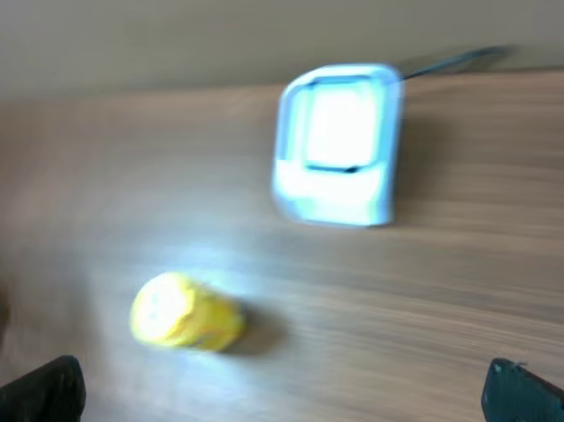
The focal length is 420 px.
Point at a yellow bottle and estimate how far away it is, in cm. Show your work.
Position in the image: (187, 316)
Opposite edges: (184, 347), (190, 279)
Size in the image = √((190 − 184)² + (347 − 279)²) = 68 px
Actual size ≈ 5.8 cm
Depth = focal length × actual size ÷ size in the image = 420 × 5.8 ÷ 68 = 35.8 cm
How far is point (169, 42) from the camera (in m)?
0.49
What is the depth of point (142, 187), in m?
0.52
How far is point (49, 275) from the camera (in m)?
0.53
